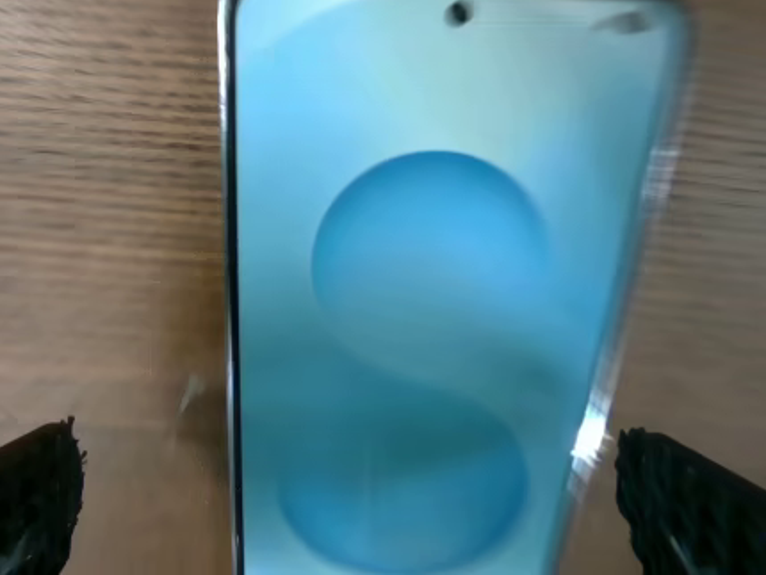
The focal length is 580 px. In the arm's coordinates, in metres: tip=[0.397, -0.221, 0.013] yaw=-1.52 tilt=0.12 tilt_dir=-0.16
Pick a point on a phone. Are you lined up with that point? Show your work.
Phone: pixel (449, 109)
Where the gripper would land: (354, 407)
Offset right in the picture ≈ 0.015 m
Offset up in the picture ≈ 0.055 m
Picture right, in the arm's axes = (cos(yaw), sin(yaw)) = (cos(-1.52), sin(-1.52)) = (0.051, -0.999)
Picture up, in the arm's axes = (-sin(yaw), cos(yaw)) = (0.999, 0.051)
Move = offset right * picture right + offset up * picture up = 0.015 * (0.051, -0.999) + 0.055 * (0.999, 0.051) = (0.056, -0.012) m
New position = tip + move = (0.397, -0.221) + (0.056, -0.012) = (0.453, -0.233) m
Distance to move = sqrt(0.056^2 + (-0.012)^2) = 0.057 m
Lined up (within 0.02 m)? 0.057 >= 0.02, so no
